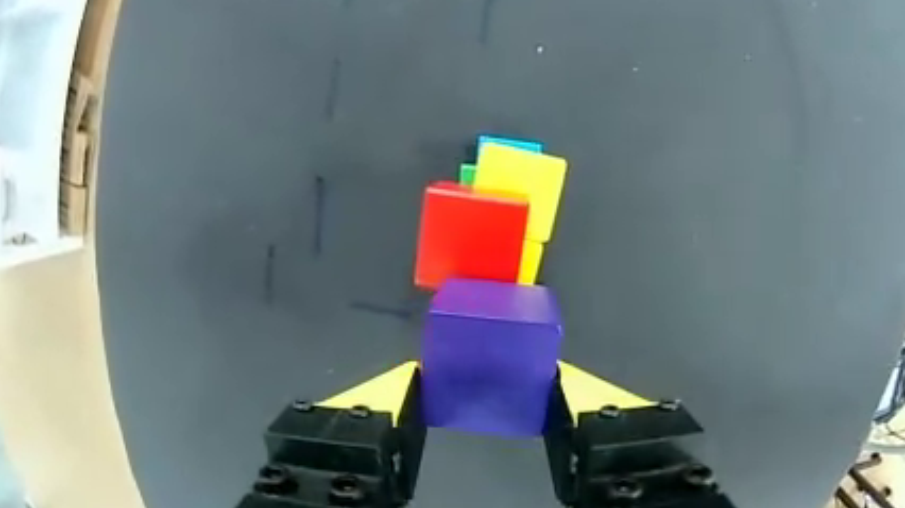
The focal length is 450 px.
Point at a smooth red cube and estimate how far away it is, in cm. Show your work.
Position in the image: (470, 236)
Opposite edges: (418, 233), (524, 245)
Span in the image = √((524 - 418)² + (245 - 233)²) = 107 px
Real span ≈ 3.0 cm
Depth = focal length · real span / span in the image = 450 · 3.0 / 107 = 12.6 cm
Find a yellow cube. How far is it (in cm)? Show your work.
Position in the image: (508, 168)
Opposite edges: (474, 183), (557, 201)
Span in the image = √((557 - 474)² + (201 - 183)²) = 85 px
Real span ≈ 3.0 cm
Depth = focal length · real span / span in the image = 450 · 3.0 / 85 = 15.9 cm
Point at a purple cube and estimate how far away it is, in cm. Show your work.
Position in the image: (493, 332)
Opposite edges: (424, 350), (555, 364)
Span in the image = √((555 - 424)² + (364 - 350)²) = 132 px
Real span ≈ 3.0 cm
Depth = focal length · real span / span in the image = 450 · 3.0 / 132 = 10.2 cm
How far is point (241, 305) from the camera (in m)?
0.259
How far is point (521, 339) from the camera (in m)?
0.096
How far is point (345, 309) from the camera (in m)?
0.255
